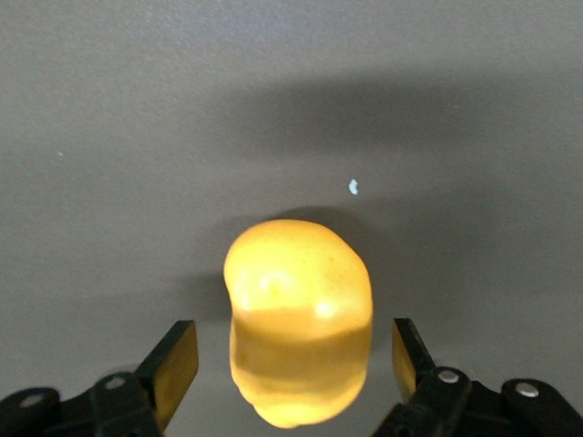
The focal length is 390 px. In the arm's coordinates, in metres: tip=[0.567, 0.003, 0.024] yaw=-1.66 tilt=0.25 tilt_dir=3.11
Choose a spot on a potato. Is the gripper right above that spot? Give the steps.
Potato: at (297, 309)
Spot straight below the gripper: (295, 348)
Offset right in the image: about 0.002 m
Offset up in the image: about 0.033 m
Image right, in the arm's axes = (cos(yaw), sin(yaw)) = (cos(-1.66), sin(-1.66)) = (-0.089, -0.996)
Image up, in the arm's axes = (-sin(yaw), cos(yaw)) = (0.996, -0.089)
Move = offset right * image right + offset up * image up = 0.002 * (-0.089, -0.996) + 0.033 * (0.996, -0.089) = (0.033, -0.005) m
Goal = tip + move = (0.567, 0.003) + (0.033, -0.005) = (0.600, -0.002) m
Length of the move = sqrt(0.033^2 + (-0.005)^2) = 0.033 m
Lined up (within 0.02 m)? 0.033 >= 0.02, so no
